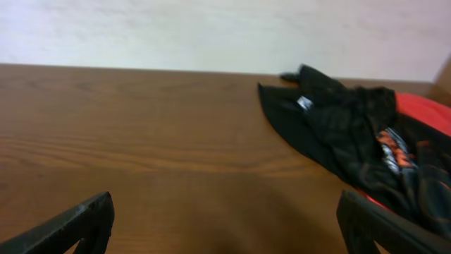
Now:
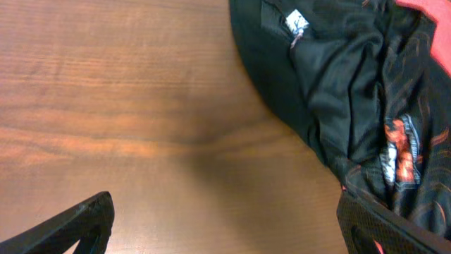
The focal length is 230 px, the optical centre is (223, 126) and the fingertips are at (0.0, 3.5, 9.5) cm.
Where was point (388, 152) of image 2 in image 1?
[384, 150]
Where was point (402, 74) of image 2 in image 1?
[379, 113]
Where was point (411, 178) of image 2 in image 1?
[409, 165]
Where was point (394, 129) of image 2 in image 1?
[382, 136]
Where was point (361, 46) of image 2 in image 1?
[348, 106]
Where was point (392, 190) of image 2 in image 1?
[400, 178]
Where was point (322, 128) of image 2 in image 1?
[336, 150]
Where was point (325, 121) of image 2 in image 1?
[337, 146]
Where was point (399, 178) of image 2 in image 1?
[401, 166]
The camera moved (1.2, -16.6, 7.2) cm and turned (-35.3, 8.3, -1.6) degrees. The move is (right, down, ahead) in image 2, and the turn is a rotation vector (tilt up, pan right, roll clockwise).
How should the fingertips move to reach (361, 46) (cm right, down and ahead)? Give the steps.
Match in image 1: (348, 106)
Lens distortion: small
With the camera's turn undone = (348, 106) rotated by (35.3, -8.3, 1.6) degrees = (338, -55)
Disparity in y = -55 - 46 = -101 px
Pixels from centre = -55 - 126 = -181 px
Depth = (focal length * move down - pixels from centre * move ahead) / disparity = (230 * (-16.6) - (-181) * 7.2) / (-101) = (-3818 - (-1303.2)) / (-101) = -2514.8 / (-101) = 24.9 cm
Right of the camera: about 15.2 cm
Down from the camera: about -8.8 cm
From the fingertips = (right, down, depth) - fingertips = (15.2, -8.8, 24.9) - (0.0, 3.5, 9.5) = (15.2, -12.3, 15.4) cm
Would closing now pinch that exact spot? no
